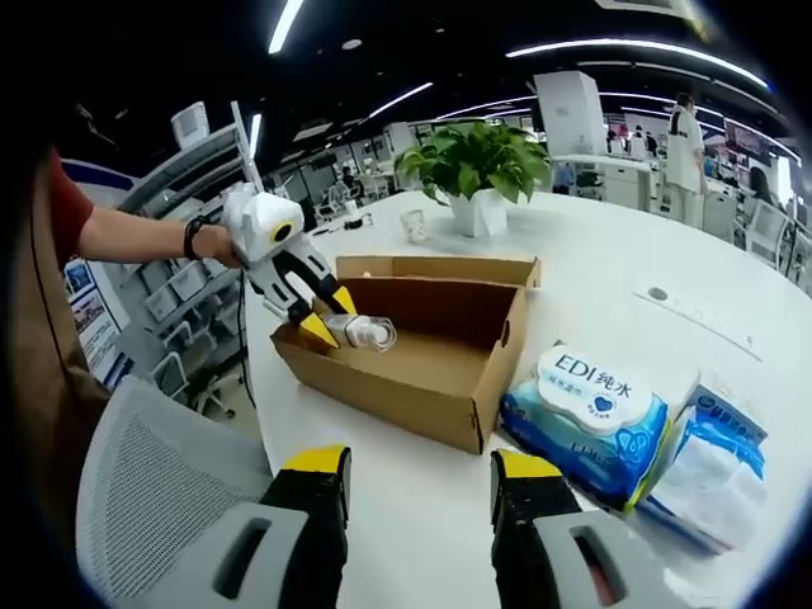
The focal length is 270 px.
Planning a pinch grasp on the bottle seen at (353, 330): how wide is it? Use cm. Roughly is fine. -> 3 cm.
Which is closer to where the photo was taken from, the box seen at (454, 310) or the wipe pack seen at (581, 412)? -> The wipe pack.
